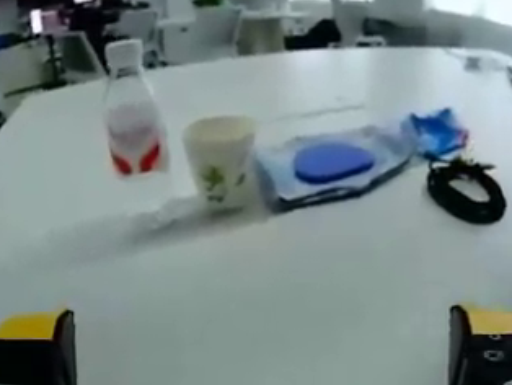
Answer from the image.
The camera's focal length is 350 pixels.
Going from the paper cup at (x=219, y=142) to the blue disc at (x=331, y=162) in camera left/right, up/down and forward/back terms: 0.13 m right, 0.02 m down and 0.10 m forward.
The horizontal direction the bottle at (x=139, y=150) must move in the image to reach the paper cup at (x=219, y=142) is right.
